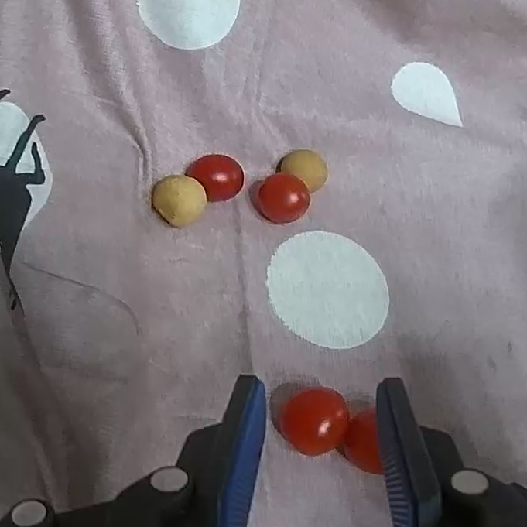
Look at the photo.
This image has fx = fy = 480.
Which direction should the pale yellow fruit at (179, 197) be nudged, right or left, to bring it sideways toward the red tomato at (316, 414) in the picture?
Right.
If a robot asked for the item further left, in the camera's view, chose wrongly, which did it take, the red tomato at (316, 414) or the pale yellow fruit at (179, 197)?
The red tomato.
